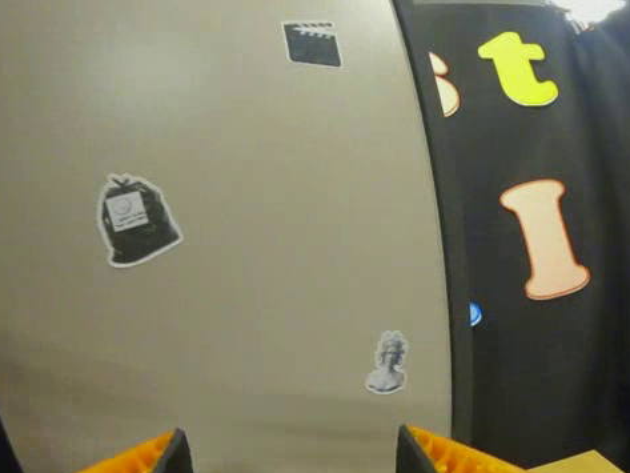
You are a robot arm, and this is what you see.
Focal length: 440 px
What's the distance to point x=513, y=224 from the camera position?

84.3 cm

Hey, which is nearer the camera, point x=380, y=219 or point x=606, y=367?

point x=380, y=219

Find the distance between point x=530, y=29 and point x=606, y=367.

103.5 cm

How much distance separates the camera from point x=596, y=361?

75.1 cm

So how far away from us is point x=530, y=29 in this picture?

99.4 cm

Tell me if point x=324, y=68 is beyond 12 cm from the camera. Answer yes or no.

yes

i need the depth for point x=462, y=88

96.1 cm

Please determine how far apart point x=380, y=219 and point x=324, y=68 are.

12.0 cm

